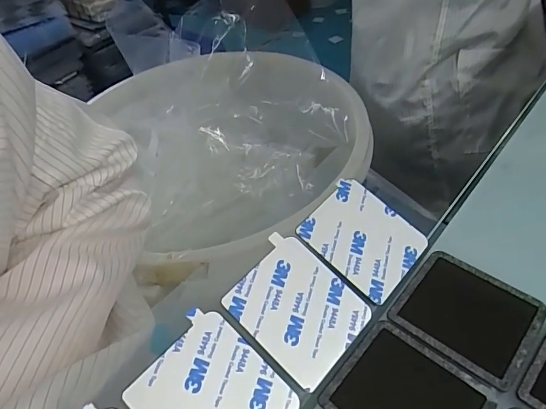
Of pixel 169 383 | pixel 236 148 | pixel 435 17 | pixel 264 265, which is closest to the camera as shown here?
pixel 169 383

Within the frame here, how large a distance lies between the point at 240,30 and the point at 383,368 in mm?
752

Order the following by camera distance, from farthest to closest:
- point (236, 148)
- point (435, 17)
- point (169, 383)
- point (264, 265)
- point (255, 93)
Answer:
point (255, 93)
point (236, 148)
point (435, 17)
point (264, 265)
point (169, 383)

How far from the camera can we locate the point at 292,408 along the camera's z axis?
170 mm

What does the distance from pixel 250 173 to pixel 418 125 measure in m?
0.274

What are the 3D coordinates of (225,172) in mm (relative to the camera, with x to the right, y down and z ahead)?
(-76, -52, 656)

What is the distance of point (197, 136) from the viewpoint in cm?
66.1

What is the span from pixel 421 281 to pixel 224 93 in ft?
2.310

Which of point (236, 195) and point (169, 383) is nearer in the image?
point (169, 383)

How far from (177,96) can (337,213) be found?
27.51 inches

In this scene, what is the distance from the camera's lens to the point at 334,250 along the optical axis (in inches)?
8.15

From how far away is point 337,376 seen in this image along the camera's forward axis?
0.582 feet

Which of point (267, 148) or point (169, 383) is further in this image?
point (267, 148)

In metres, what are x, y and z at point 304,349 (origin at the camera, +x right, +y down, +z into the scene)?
(0.014, 0.064, 0.182)

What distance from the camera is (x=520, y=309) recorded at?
18.8 cm

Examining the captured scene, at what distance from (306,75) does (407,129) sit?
21.6 centimetres

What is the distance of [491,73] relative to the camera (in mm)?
617

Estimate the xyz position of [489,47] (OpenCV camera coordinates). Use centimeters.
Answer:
(31.6, -22.9, 60.0)

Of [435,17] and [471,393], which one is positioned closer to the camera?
[471,393]

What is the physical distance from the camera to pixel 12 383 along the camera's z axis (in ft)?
0.605

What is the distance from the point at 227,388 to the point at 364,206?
114 millimetres

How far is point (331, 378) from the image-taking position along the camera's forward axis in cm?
17.7

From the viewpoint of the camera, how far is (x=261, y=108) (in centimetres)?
76.4
